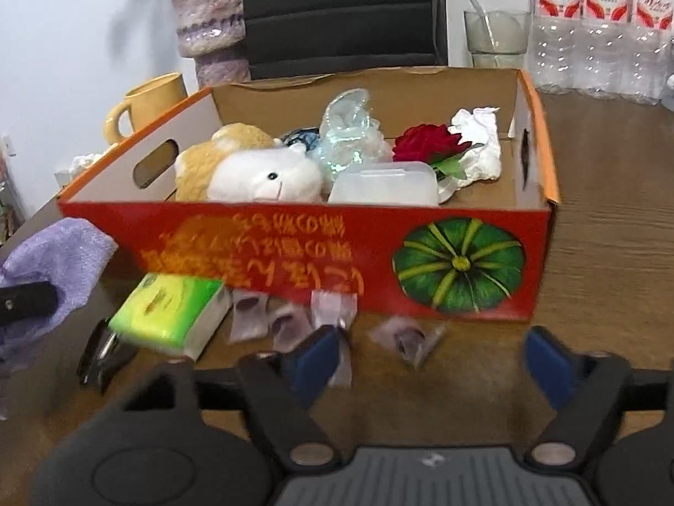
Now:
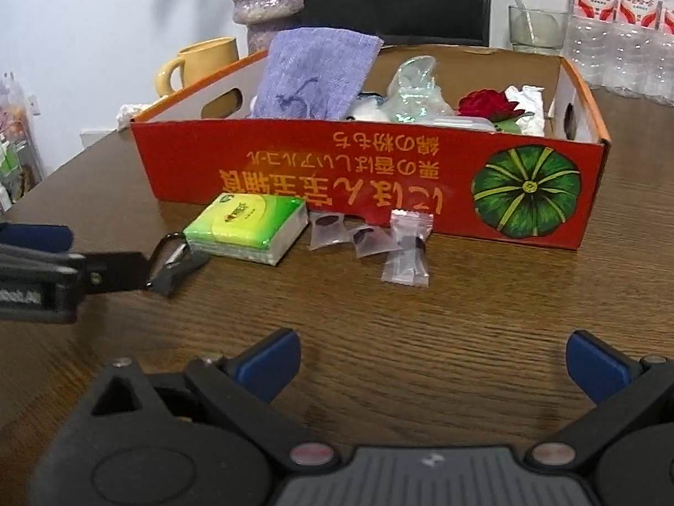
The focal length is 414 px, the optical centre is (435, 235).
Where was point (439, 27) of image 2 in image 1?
[387, 43]
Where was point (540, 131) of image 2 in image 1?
[494, 164]
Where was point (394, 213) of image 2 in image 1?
[313, 295]
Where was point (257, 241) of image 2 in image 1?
[172, 338]
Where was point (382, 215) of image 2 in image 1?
[303, 296]
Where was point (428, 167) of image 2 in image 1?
[339, 248]
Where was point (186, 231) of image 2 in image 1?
[111, 322]
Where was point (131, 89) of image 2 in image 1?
[96, 126]
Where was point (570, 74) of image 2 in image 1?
[526, 94]
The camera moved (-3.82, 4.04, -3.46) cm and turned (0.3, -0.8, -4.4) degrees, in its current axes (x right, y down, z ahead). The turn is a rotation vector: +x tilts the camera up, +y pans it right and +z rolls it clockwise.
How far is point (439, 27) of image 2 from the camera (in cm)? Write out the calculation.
Match in image 1: (387, 43)
Lens distortion: too large to triangulate
Depth ≈ 48.3 cm
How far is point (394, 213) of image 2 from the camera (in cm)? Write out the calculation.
Match in image 1: (313, 295)
Lens distortion: small
With the camera's turn undone = (313, 295) rotated by (-0.3, 0.8, 4.4) degrees = (315, 288)
Parallax in x = 315 − 394 = -79 px
Pixels from centre = 315 − 435 = -120 px
Depth = (focal length × move right − pixels from centre × move ahead) ÷ parallax = (414 × (-3.82) − (-120) × (-3.46)) ÷ (-79) = (-1581.48 − 415.2) ÷ (-79) = -1996.68 ÷ (-79) = 25.3 cm
